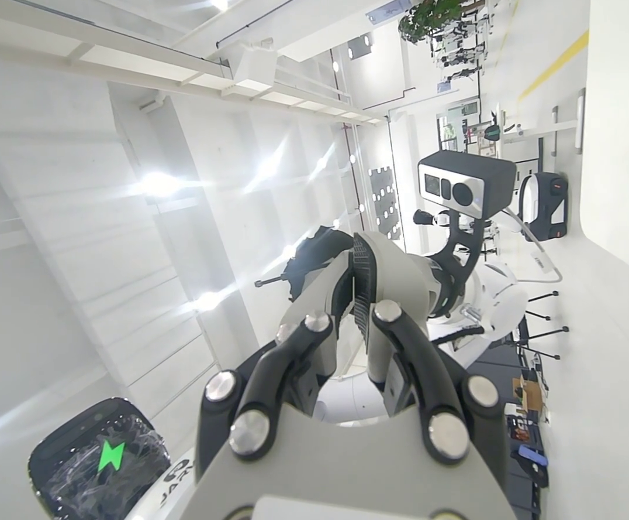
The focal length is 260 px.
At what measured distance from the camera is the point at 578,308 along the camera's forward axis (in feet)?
6.650

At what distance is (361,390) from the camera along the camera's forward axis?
1.753 ft

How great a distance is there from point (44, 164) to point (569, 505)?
23.595 ft

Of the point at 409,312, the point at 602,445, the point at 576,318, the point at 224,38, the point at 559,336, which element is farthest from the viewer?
the point at 224,38

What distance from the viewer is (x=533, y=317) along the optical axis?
304.6 cm

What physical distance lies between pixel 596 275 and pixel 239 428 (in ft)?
8.793

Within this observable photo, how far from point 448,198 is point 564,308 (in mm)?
3316

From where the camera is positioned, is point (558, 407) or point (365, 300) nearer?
point (365, 300)

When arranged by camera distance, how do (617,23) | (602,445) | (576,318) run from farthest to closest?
1. (576,318)
2. (602,445)
3. (617,23)

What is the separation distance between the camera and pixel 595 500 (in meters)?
1.879

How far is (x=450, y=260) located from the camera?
9.00 inches

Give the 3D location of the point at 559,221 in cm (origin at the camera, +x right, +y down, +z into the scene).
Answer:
(226.9, -35.8, 208.4)

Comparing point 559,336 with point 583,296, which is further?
point 559,336

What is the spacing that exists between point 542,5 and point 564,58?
0.881 meters

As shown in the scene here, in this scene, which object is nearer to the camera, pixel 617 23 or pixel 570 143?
pixel 617 23

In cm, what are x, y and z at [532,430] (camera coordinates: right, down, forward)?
(328.2, 255.4, 357.4)

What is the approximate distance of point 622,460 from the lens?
1.475 m

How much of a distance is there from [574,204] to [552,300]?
51.91 inches

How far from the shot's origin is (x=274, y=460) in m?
0.062

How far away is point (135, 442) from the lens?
0.571 m

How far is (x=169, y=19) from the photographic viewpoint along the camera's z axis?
4.241 meters

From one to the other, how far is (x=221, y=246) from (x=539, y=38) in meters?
5.137

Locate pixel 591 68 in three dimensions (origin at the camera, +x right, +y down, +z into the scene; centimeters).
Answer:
(45.2, -31.3, 34.8)
